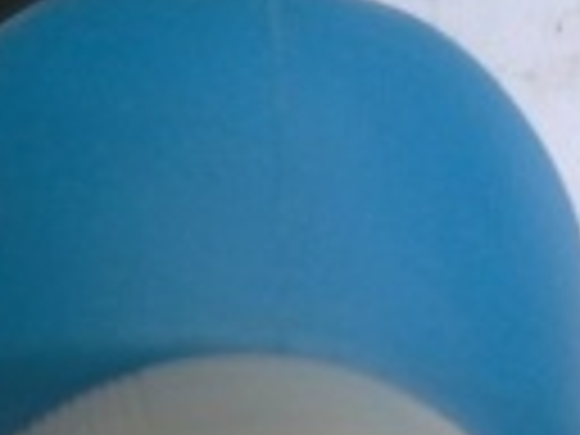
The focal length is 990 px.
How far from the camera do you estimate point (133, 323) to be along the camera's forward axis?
0.078 m

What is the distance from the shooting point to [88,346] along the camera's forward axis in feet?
0.253

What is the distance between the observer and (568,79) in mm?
400

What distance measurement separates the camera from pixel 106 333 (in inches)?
3.05

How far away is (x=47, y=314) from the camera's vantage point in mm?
78

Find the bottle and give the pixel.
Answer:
[215,256]
